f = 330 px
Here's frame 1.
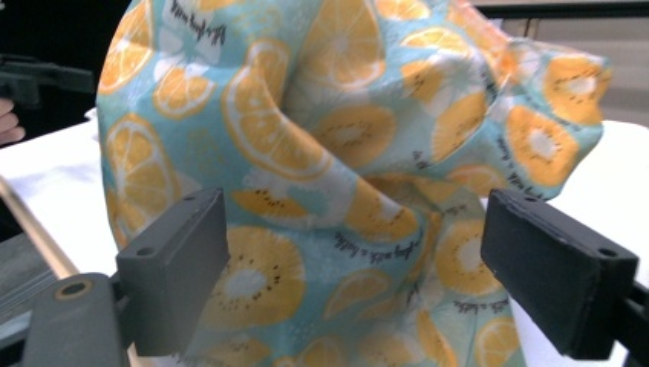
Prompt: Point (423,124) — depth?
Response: 0.174m

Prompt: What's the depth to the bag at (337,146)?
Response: 0.172m

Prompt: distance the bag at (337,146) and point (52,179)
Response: 0.433m

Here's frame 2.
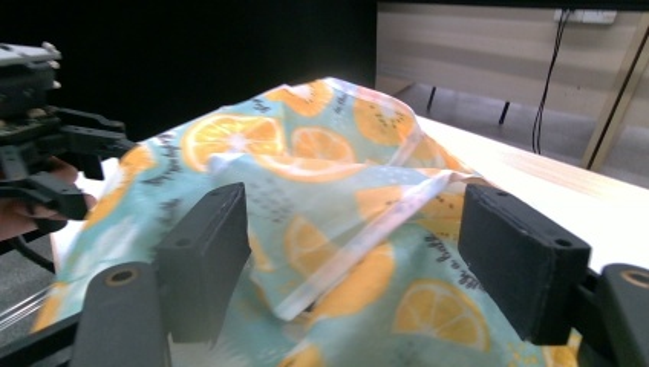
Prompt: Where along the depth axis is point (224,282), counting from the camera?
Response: 0.079m

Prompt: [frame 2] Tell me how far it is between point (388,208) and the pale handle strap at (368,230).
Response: 0.012m

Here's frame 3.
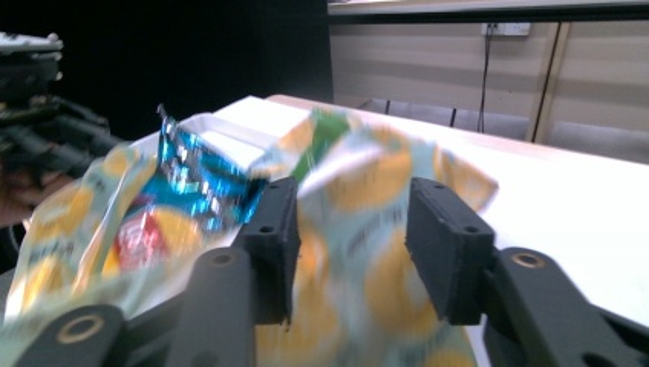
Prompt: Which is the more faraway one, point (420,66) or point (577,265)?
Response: point (420,66)

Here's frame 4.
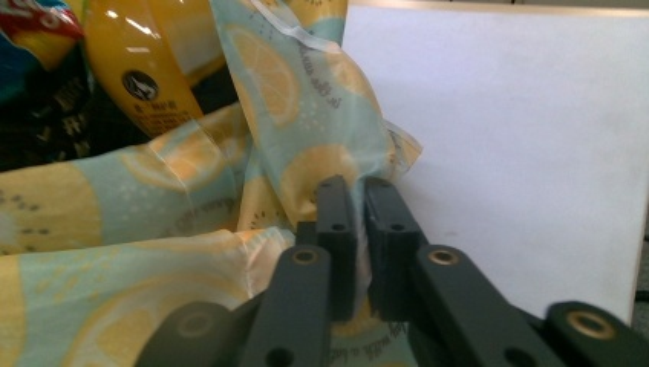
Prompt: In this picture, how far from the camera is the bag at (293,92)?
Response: 0.113m

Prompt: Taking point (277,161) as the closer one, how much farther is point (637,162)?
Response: 0.075m

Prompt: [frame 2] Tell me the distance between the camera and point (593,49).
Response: 1.139m

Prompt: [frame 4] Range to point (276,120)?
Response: 0.110m

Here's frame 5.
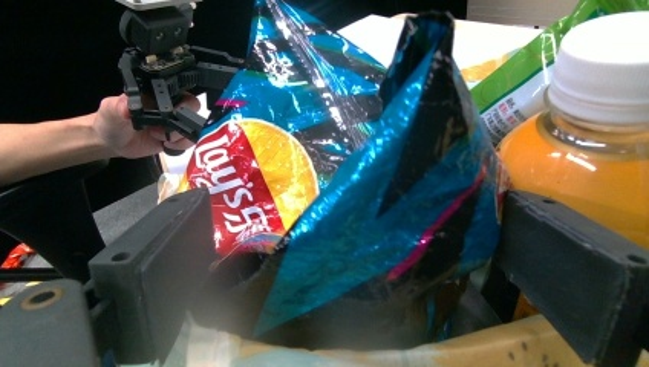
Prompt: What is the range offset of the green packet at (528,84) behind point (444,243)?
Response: 0.033m

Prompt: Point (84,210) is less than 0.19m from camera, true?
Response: no

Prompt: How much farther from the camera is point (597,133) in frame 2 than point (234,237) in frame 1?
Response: 1.127m

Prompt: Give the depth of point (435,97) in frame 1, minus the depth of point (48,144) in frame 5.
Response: -0.189m

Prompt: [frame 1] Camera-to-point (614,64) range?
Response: 1.216m

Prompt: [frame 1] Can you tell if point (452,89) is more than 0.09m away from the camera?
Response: yes

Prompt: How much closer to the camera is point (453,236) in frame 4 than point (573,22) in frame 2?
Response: 0.962m

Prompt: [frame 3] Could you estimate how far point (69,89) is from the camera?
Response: 1.046m

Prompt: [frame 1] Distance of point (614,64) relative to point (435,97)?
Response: 1.506m

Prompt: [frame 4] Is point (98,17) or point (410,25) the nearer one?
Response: point (98,17)

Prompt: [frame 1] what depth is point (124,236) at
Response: 0.143m

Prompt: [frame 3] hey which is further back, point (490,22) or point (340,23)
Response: point (340,23)

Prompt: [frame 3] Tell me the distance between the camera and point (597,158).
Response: 0.455m

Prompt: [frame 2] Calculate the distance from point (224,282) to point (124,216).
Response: 0.063m

